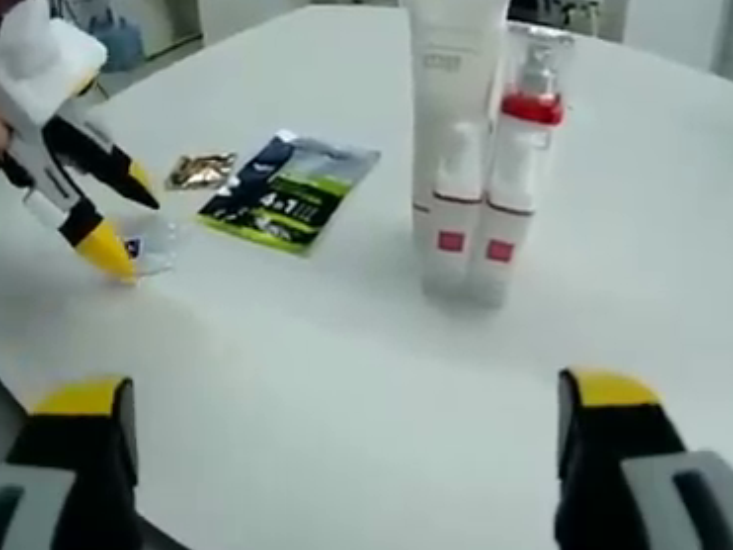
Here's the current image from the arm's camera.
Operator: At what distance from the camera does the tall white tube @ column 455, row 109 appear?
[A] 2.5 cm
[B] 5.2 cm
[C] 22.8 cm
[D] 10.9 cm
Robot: C
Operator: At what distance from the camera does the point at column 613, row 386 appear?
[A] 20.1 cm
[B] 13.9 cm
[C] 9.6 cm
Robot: C
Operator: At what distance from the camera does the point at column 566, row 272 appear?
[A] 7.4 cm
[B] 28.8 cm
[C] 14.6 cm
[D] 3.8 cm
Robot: B
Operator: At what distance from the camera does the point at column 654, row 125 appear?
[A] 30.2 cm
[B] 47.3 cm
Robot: B
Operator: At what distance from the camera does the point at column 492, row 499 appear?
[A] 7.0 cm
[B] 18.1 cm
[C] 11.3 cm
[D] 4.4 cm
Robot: B
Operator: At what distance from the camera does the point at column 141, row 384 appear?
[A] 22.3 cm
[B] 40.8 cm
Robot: A
